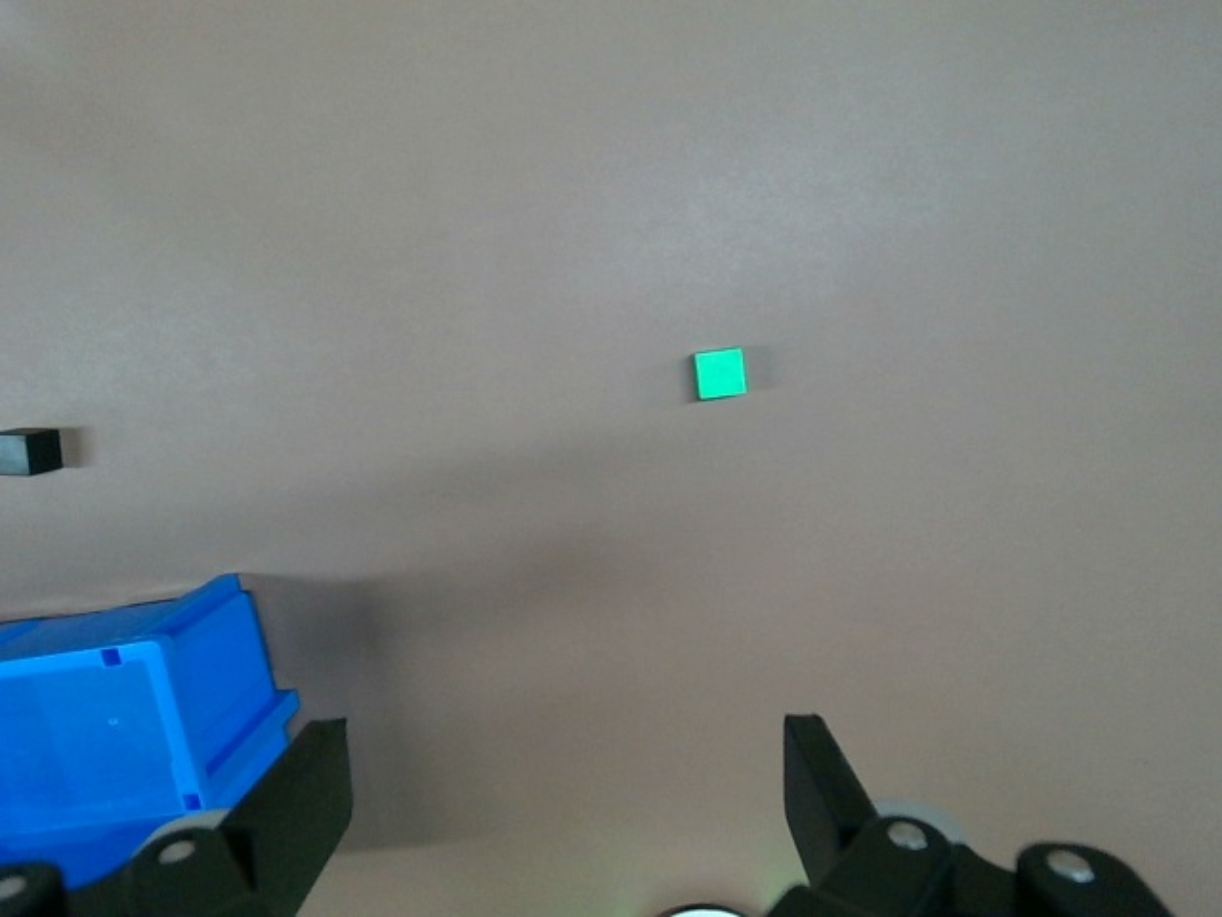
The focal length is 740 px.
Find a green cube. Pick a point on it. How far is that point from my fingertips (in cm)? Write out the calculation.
Where the fingertips would meet: pixel (566, 730), depth ≈ 16.4 cm
Green cube: pixel (720, 373), depth ≈ 56.3 cm
Ahead = object depth - fingertip depth = 56.3 - 16.4 = 39.9 cm
Right of the fingertips ≈ 9.1 cm
Down from the fingertips ≈ -12.7 cm
Distance = √(ahead² + right² + down²) = √(39.9² + 9.1² + (-12.7)²) = 42.8 cm
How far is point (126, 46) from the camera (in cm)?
57.0
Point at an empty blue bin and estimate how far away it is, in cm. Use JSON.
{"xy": [210, 631], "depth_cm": 57.9}
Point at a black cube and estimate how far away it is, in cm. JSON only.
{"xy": [29, 453], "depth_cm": 59.9}
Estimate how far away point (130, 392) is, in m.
0.622
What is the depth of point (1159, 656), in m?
0.624
